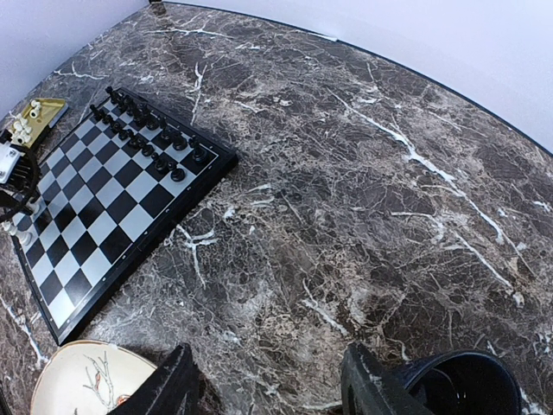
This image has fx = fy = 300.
Exercise: find the lateral displacement from the fingertips to the board seen at (108,205). Measure in meters. 0.183 m left.
How far should I advance the hand so its fingertips are level with the board seen at (108,205), in meters? 0.212 m.
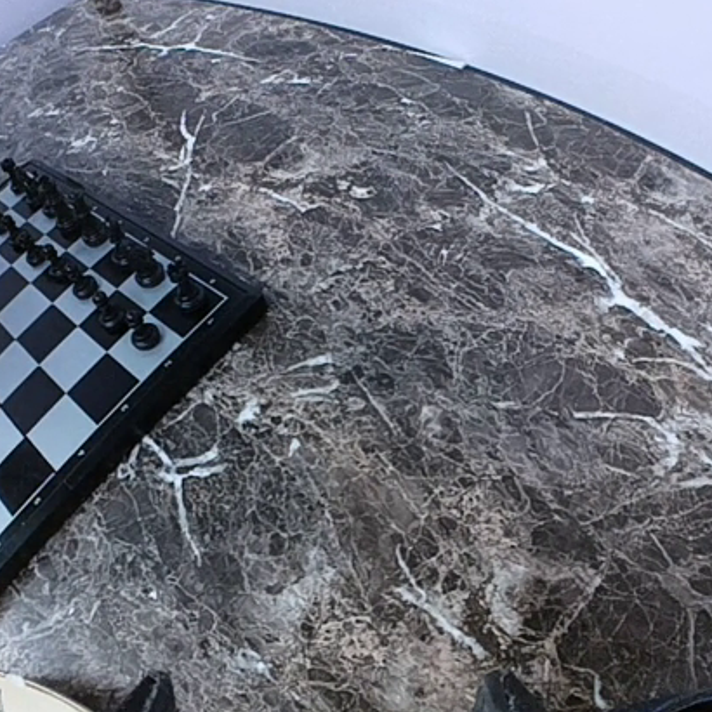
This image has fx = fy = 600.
Exercise: find the lateral displacement from the fingertips to the black-and-grey chequered board seen at (0,381). Measure in meters. 0.190 m left.
How far should I advance the hand so its fingertips are level with the black-and-grey chequered board seen at (0,381), in meters? 0.222 m.
